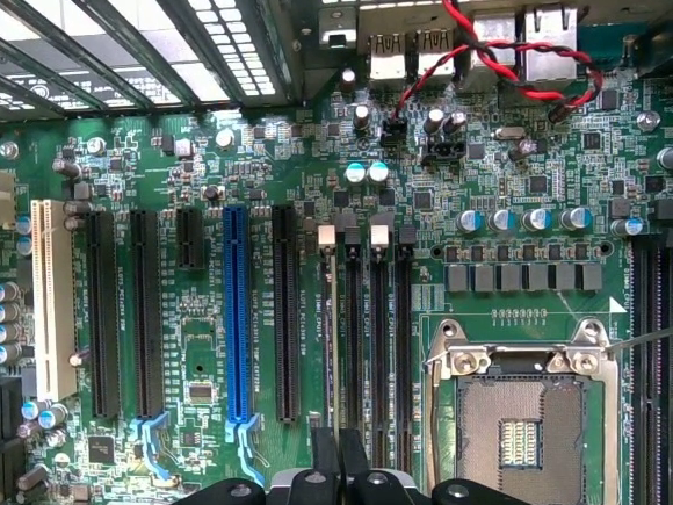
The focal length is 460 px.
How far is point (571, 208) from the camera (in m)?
0.183
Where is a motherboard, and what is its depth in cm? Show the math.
Position in the image: (230, 281)
Endpoints: (6, 311), (651, 305)
Apparent size = √((651 - 6)² + (311 - 305)²) = 645 px
Physical size ≈ 27.3 cm
Distance from the camera = focal length · physical size / apparent size = 460 · 27.3 / 645 = 19.5 cm
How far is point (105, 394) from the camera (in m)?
0.198
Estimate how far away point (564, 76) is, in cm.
15.5
